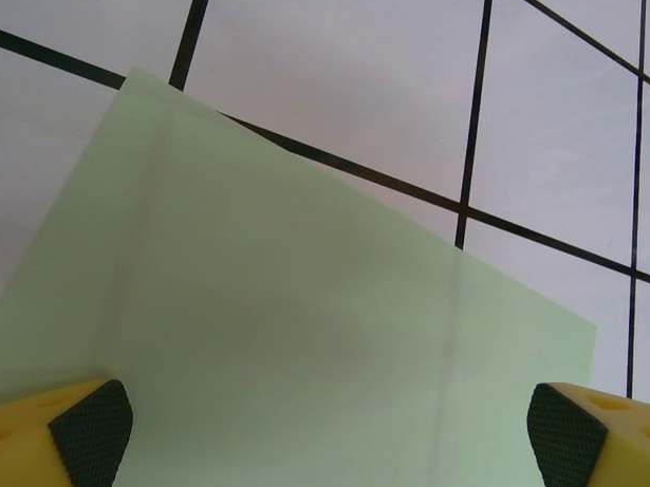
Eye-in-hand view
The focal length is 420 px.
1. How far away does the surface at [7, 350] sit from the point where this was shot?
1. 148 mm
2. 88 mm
2.
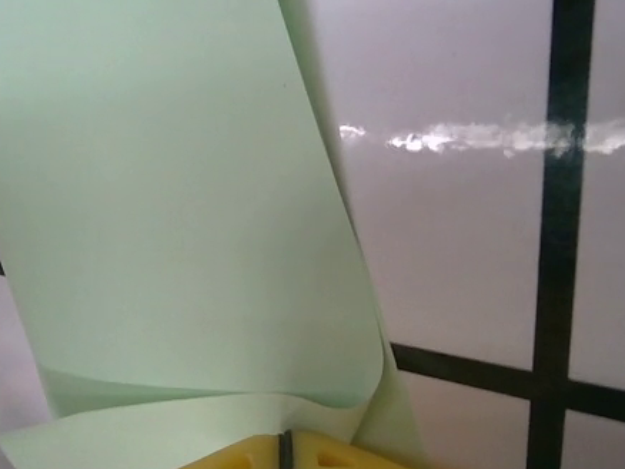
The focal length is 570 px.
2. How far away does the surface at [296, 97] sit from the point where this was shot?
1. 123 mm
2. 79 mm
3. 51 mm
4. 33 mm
2.
